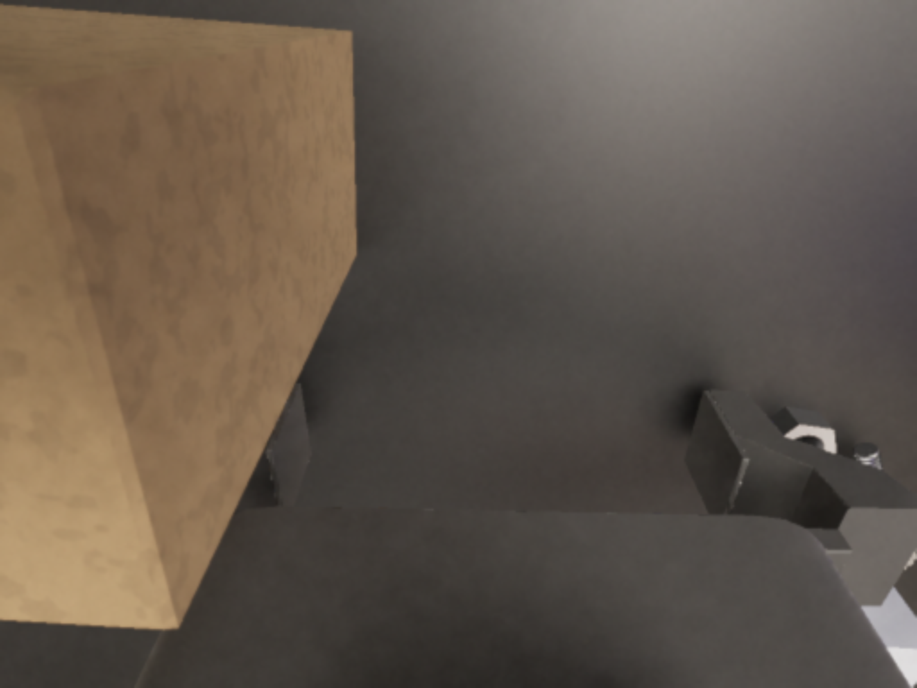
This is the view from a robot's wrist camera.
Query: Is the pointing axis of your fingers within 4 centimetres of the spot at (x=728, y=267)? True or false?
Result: False.
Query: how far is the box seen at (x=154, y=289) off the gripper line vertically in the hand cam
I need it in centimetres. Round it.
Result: 8 up
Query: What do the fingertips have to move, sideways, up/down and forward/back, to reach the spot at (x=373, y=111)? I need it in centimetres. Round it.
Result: 3 left; 8 up; 1 forward
